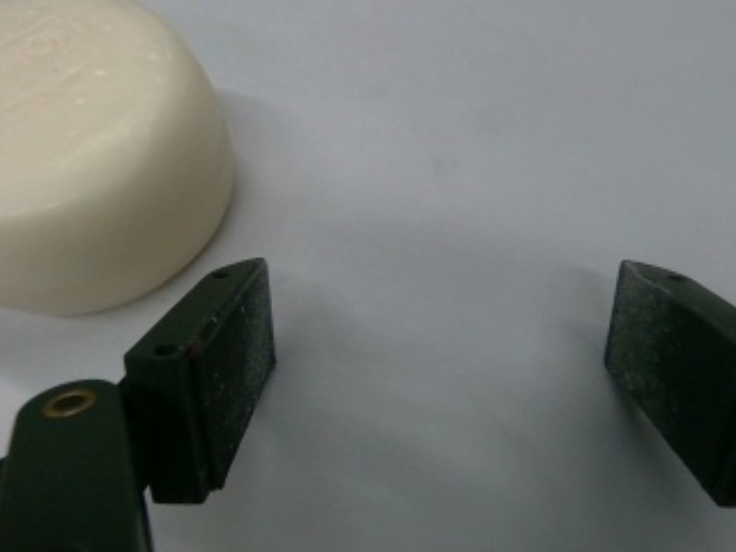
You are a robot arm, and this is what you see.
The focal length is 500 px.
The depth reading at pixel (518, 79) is 6 in.
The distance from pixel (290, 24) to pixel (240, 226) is 3 in.
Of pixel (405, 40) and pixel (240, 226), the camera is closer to pixel (240, 226).
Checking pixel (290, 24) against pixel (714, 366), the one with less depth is pixel (714, 366).
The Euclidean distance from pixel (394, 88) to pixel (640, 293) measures 4 in.
